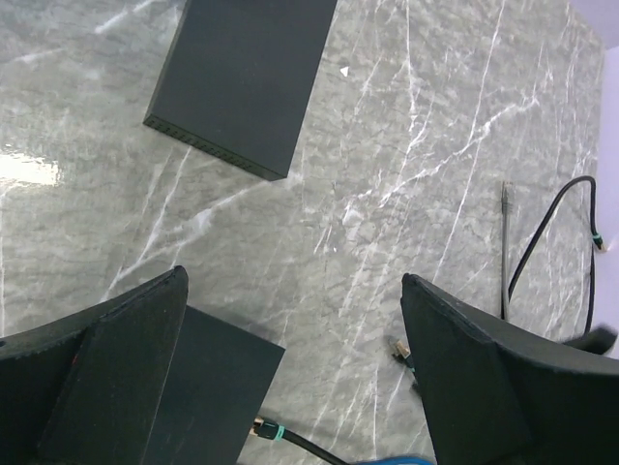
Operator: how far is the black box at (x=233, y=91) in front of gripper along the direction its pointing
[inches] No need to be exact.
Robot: Still 6 inches.
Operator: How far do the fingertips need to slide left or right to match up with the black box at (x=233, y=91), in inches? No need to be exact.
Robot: That's 2 inches left.
